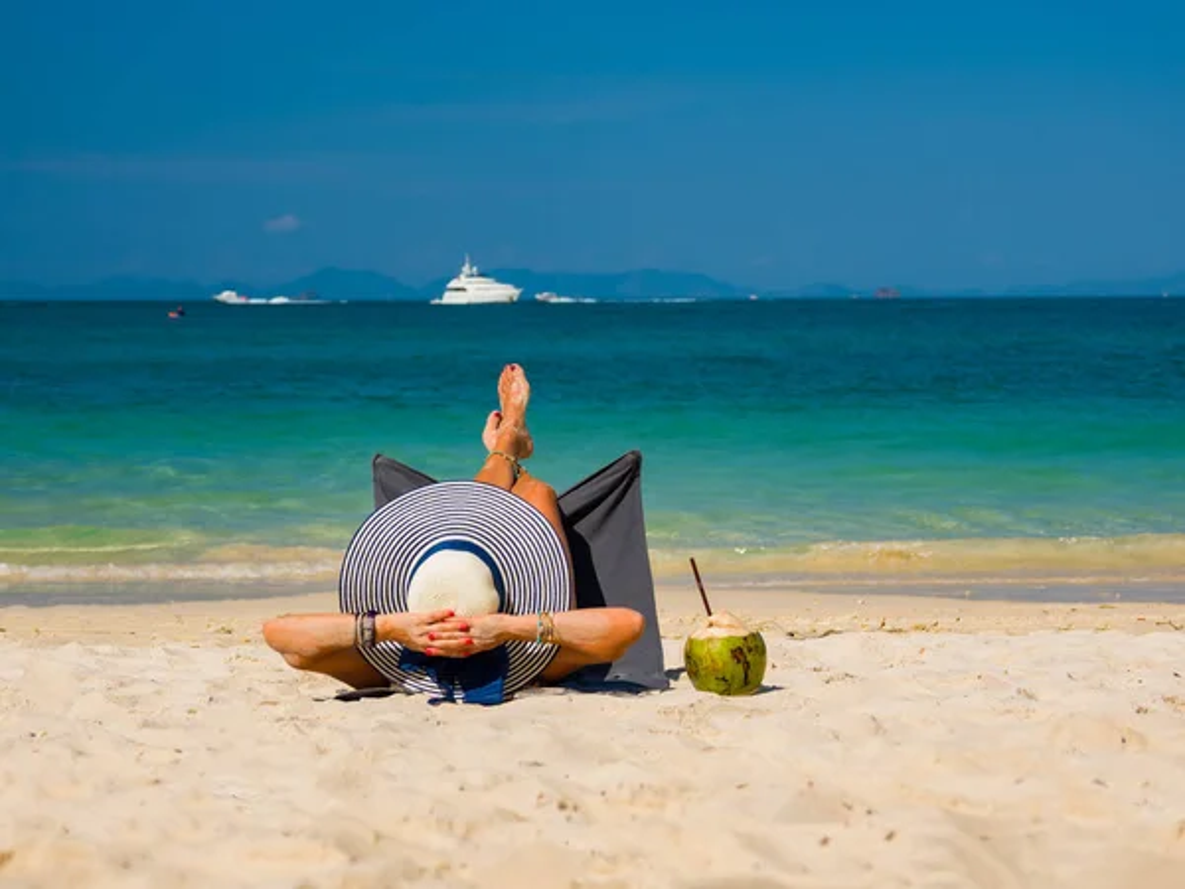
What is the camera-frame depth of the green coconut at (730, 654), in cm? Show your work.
Opposite edges: (683, 654), (767, 654)
Physical size across the line of sight ~ 28.4 cm
Size in the image = 767 - 683 = 84 px
Focal length ~ 1500 px
Distance from the camera = focal length * physical size / size in the image = 1500 * 28.4 / 84 = 507.1 cm
